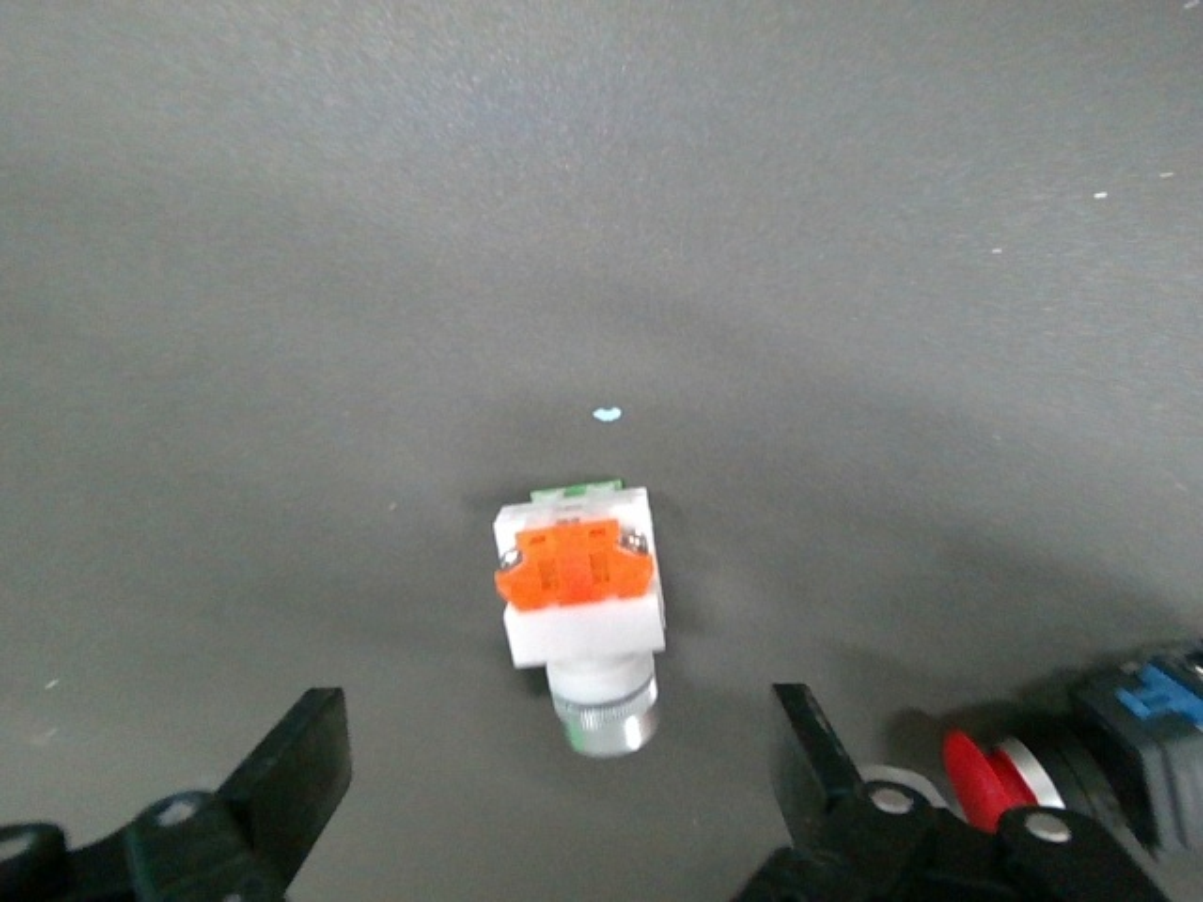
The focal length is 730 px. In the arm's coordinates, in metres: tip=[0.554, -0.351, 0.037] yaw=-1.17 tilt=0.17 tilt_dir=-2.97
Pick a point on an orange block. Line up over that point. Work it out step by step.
Orange block: pixel (579, 598)
Where the gripper would land: (568, 692)
Error right in the picture ~ 0.005 m
Error up in the picture ~ 0.027 m
Picture right, in the arm's axes = (cos(yaw), sin(yaw)) = (cos(-1.17), sin(-1.17)) = (0.390, -0.921)
Picture up, in the arm's axes = (-sin(yaw), cos(yaw)) = (0.921, 0.390)
Move = error right * picture right + error up * picture up = 0.005 * (0.390, -0.921) + 0.027 * (0.921, 0.390) = (0.027, 0.006) m
Goal = tip + move = (0.554, -0.351) + (0.027, 0.006) = (0.581, -0.345) m
Distance to move = sqrt(0.027**2 + 0.006**2) = 0.028 m
Lined up before the move (within 0.02 m)? 0.028 >= 0.02, so no
